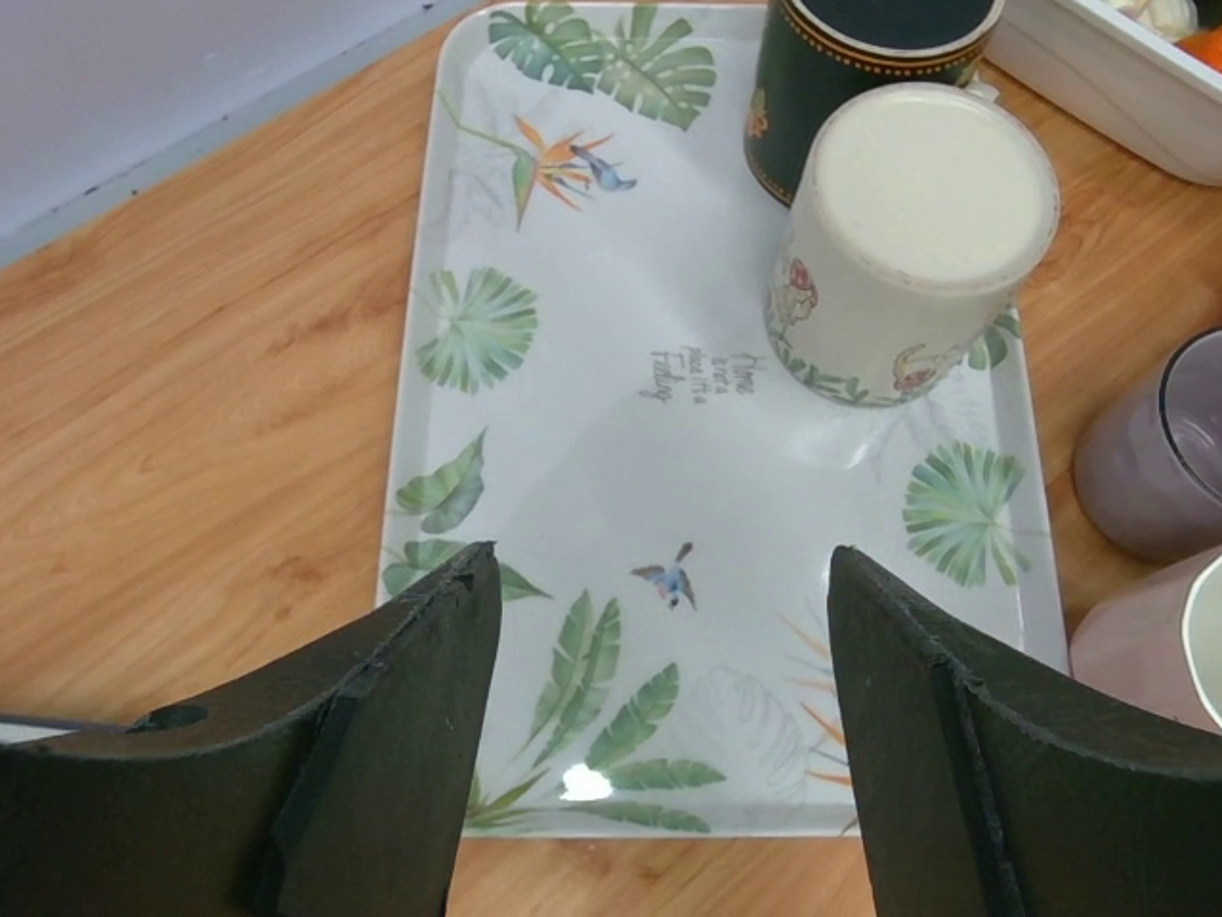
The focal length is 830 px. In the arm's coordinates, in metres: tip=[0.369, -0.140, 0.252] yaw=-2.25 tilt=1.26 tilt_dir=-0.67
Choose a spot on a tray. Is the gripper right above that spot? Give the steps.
Tray: pixel (617, 444)
Spot straight below the gripper: (672, 696)
Error right in the picture ≈ -0.027 m
Error up in the picture ≈ 0.118 m
Picture right, in the arm's axes = (cos(yaw), sin(yaw)) = (cos(-2.25), sin(-2.25)) = (-0.628, -0.778)
Picture up, in the arm's axes = (-sin(yaw), cos(yaw)) = (0.778, -0.628)
Move = error right × picture right + error up × picture up = -0.027 × (-0.628, -0.778) + 0.118 × (0.778, -0.628) = (0.109, -0.053) m
New position = tip + move = (0.369, -0.140) + (0.109, -0.053) = (0.478, -0.193) m
Distance to move = √(0.109² + (-0.053)²) = 0.121 m
Lined up (within 0.02 m)? 0.121 ≥ 0.02, so no
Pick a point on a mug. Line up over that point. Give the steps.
Mug: pixel (927, 205)
Spot straight below the gripper: (672, 696)
Error right in the picture ≈ 0.100 m
Error up in the picture ≈ 0.174 m
Picture right, in the arm's axes = (cos(yaw), sin(yaw)) = (cos(-2.25), sin(-2.25)) = (-0.628, -0.778)
Picture up, in the arm's axes = (-sin(yaw), cos(yaw)) = (0.778, -0.628)
Move = error right × picture right + error up × picture up = 0.100 × (-0.628, -0.778) + 0.174 × (0.778, -0.628) = (0.073, -0.187) m
New position = tip + move = (0.369, -0.140) + (0.073, -0.187) = (0.442, -0.327) m
Distance to move = √(0.073² + (-0.187)²) = 0.201 m
Lined up before the move (within 0.02 m)? 0.201 ≥ 0.02, so no
